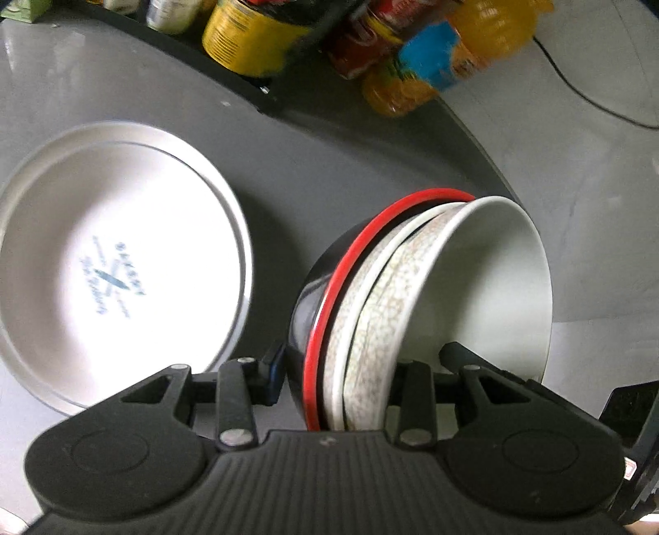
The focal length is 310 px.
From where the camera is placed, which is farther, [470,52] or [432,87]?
[432,87]

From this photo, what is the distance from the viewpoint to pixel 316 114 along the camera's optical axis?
310mm

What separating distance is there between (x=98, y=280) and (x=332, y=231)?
0.22m

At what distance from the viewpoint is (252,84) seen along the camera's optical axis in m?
0.25

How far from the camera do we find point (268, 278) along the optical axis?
0.26m

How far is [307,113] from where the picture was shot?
303 mm

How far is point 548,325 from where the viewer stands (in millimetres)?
143

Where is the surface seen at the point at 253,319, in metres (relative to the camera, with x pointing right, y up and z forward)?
(-0.061, -0.042, 0.247)

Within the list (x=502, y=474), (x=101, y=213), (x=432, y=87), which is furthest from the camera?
(x=432, y=87)

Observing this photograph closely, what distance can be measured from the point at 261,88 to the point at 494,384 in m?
0.29

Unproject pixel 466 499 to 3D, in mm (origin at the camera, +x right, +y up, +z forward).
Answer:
(24, -40, 38)

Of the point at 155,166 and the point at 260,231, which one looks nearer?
the point at 155,166

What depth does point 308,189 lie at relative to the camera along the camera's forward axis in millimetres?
293

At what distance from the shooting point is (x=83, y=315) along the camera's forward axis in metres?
0.16

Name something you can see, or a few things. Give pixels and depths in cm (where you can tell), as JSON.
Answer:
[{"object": "white plate", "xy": [115, 263], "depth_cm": 18.0}, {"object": "yellow can", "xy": [246, 37], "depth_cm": 19.1}, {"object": "white bowl", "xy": [486, 280], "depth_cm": 15.8}, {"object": "cable", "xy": [583, 96]}, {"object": "red can", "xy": [363, 45], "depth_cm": 28.7}, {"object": "black rack", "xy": [231, 78], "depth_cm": 23.7}]

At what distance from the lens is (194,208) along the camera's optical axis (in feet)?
0.67

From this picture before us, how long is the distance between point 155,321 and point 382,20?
37.1cm

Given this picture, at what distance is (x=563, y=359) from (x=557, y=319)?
14.9 centimetres
